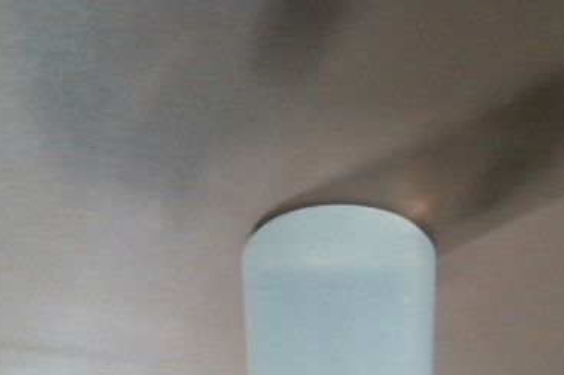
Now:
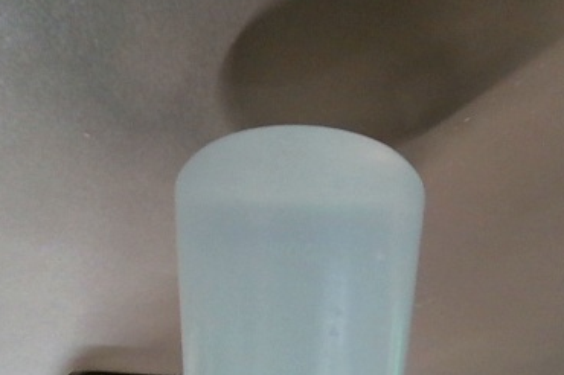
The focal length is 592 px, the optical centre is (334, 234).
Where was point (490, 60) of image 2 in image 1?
[461, 162]
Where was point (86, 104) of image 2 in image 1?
[92, 187]
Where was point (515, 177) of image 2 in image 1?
[501, 257]
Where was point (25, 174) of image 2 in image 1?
[41, 239]
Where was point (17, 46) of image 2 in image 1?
[30, 142]
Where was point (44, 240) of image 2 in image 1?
[61, 291]
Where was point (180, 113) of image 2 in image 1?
[177, 197]
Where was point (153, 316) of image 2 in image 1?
[165, 357]
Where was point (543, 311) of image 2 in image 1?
[549, 372]
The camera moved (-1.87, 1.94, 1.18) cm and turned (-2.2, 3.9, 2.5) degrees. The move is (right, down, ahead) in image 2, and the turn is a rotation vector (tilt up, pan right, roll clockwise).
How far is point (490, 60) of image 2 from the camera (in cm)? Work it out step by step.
In image 1: (461, 162)
Lens distortion: small
With the camera's turn undone = (461, 162) rotated by (2.2, -3.9, -2.5) degrees = (416, 135)
Parallax in y = 135 - 60 = 75 px
Pixels from centre = 135 - 234 = -99 px
Depth = (focal length * move down - pixels from centre * move ahead) / parallax = (592 * 1.94 - (-99) * 1.18) / 75 = (1148.48 - (-116.82)) / 75 = 1265.3 / 75 = 16.9 cm
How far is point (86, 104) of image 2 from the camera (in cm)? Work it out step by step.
In image 1: (92, 187)
Lens distortion: small
With the camera's turn undone = (92, 187) rotated by (2.2, -3.9, -2.5) degrees = (40, 174)
Parallax in y = 174 - 104 = 70 px
Pixels from centre = 174 - 234 = -60 px
Depth = (focal length * move down - pixels from centre * move ahead) / parallax = (592 * 1.94 - (-60) * 1.18) / 70 = (1148.48 - (-70.8)) / 70 = 1219.28 / 70 = 17.4 cm
